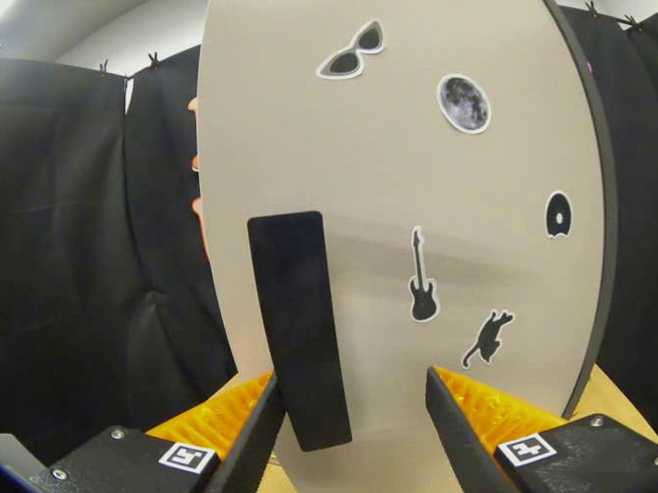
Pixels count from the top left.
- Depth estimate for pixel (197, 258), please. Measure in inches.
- Approximately 34.3 inches.
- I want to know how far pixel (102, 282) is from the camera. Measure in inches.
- Approximately 31.4 inches.
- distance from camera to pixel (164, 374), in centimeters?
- Approximately 86.2 centimeters.
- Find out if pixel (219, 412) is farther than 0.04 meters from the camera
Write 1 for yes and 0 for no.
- 1
